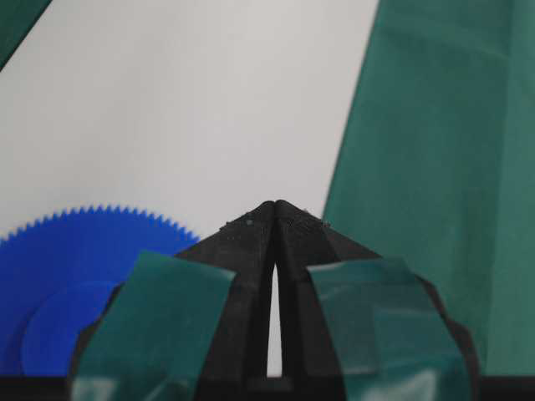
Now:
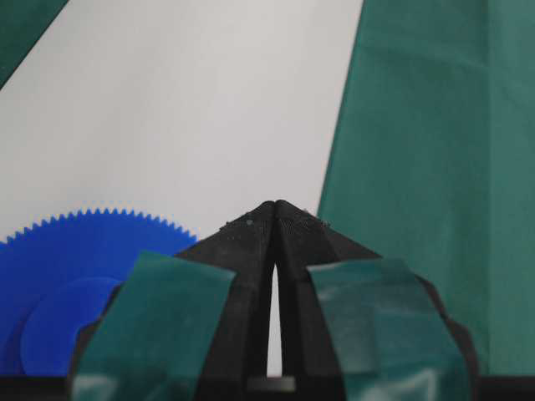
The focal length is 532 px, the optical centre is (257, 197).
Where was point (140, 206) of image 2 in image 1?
[141, 204]
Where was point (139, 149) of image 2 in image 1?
[142, 142]
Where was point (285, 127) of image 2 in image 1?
[293, 120]
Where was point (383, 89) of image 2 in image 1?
[397, 79]
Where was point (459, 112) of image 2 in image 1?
[475, 105]
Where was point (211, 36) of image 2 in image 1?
[221, 17]
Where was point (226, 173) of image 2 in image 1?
[231, 170]
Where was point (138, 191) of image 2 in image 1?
[141, 188]
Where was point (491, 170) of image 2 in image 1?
[505, 169]
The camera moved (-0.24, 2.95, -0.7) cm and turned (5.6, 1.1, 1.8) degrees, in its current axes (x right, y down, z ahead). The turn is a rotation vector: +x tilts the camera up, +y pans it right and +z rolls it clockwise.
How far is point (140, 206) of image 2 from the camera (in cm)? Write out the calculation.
Match in image 1: (141, 204)
Lens distortion: small
Corrected for the turn = (141, 204) rotated by (-5.6, -1.1, -1.8) degrees = (131, 260)
Disparity in y = 260 - 206 = 54 px
Pixels from centre = 260 - 197 = 63 px
Depth = (focal length · move down - pixels from centre · move ahead) / disparity = (532 · 2.95 - 63 · (-0.7)) / 54 = (1569.4 - (-44.1)) / 54 = 1613.5 / 54 = 29.9 cm
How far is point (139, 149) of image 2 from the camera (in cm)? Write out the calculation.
Match in image 1: (142, 142)
Lens distortion: small
Corrected for the turn = (142, 142) rotated by (-5.6, -1.1, -1.8) degrees = (131, 198)
Disparity in y = 198 - 149 = 49 px
Pixels from centre = 198 - 197 = 1 px
Depth = (focal length · move down - pixels from centre · move ahead) / disparity = (532 · 2.95 - 1 · (-0.7)) / 49 = (1569.4 - (-0.7)) / 49 = 1570.1 / 49 = 32.0 cm
